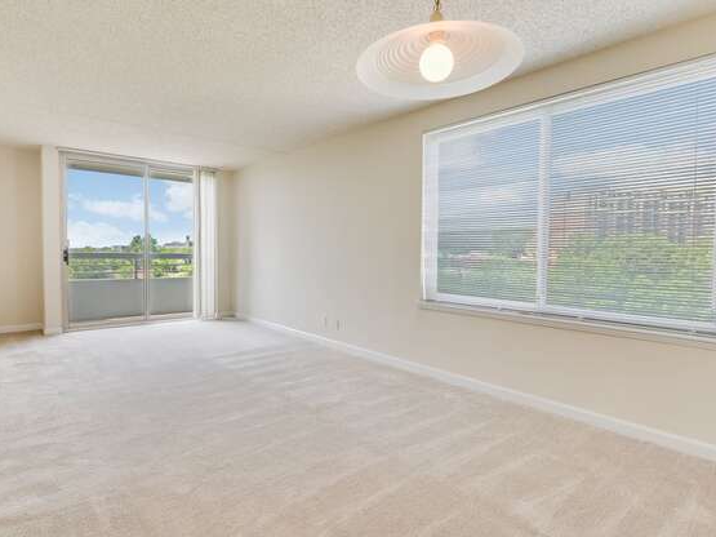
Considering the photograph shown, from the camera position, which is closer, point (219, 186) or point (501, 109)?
point (501, 109)

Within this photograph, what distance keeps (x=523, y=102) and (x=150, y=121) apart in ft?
11.9

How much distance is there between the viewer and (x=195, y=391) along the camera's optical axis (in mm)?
3317

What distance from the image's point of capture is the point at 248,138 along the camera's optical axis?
490 cm

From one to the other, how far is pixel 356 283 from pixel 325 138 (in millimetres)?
1808

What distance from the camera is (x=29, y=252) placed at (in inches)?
220

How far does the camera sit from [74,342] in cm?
496

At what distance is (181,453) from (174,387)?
123cm

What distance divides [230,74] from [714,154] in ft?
10.5

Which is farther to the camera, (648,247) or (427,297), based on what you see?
(427,297)

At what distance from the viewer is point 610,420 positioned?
8.76 ft

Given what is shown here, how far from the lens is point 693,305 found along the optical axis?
7.91 feet

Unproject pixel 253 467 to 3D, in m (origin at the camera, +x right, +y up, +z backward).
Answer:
(-0.56, -1.07, -2.17)

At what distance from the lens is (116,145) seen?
5208mm

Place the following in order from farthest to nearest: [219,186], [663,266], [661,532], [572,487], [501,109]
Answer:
1. [219,186]
2. [501,109]
3. [663,266]
4. [572,487]
5. [661,532]

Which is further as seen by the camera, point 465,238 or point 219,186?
point 219,186

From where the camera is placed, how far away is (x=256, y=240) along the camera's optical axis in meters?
6.39

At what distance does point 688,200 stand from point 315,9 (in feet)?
7.91

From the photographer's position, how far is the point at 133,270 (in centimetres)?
619

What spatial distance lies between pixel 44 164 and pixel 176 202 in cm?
176

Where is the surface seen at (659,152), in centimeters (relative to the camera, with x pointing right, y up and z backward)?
(184, 70, -249)

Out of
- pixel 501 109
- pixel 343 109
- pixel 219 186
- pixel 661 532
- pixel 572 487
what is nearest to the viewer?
pixel 661 532

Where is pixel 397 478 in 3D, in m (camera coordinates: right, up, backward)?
(0.20, -1.08, -2.09)
